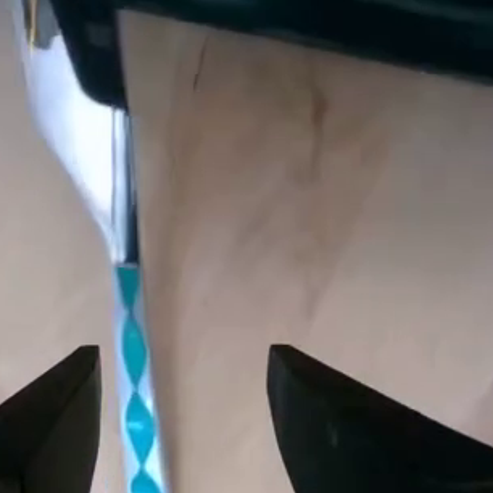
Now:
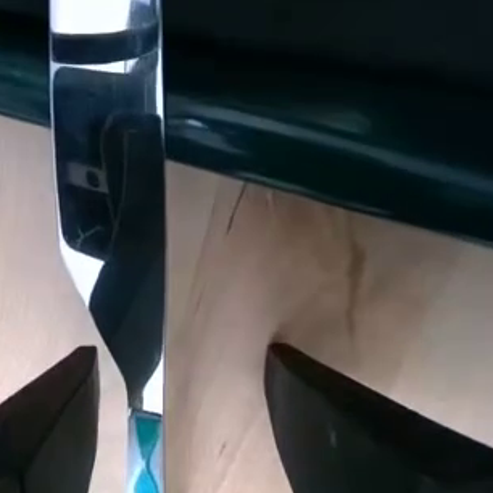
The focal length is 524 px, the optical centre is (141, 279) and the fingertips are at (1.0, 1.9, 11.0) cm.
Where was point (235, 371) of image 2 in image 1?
[210, 229]
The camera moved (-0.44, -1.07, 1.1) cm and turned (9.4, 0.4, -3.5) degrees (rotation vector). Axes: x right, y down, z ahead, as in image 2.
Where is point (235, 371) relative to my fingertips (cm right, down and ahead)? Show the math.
In image 1: (210, 229)
Lens distortion: small
Corrected for the turn = (210, 229) rotated by (-9.4, -0.4, 3.5) degrees = (206, 319)
Parallax in y = 319 − 371 = -52 px
Pixels from centre = 319 − 279 = 40 px
Depth = (focal length × move down − pixels from centre × move ahead) ÷ parallax = (524 × (-1.07) − 40 × 1.1) ÷ (-52) = (-560.68 − 44) ÷ (-52) = -604.68 ÷ (-52) = 11.6 cm
Right of the camera = (x − centre x) × depth ÷ focal length = (235 − 141) × 11.6 ÷ 524 = 2.1 cm
Down from the camera = (y − centre y) × depth ÷ focal length = (371 − 279) × 11.6 ÷ 524 = 2.0 cm
From the fingertips = (right, down, depth) − fingertips = (2.1, 2.0, 11.6) − (1.0, 1.9, 11.0) = (1.1, 0.1, 0.6) cm
Would closing now pinch that exact spot? maybe
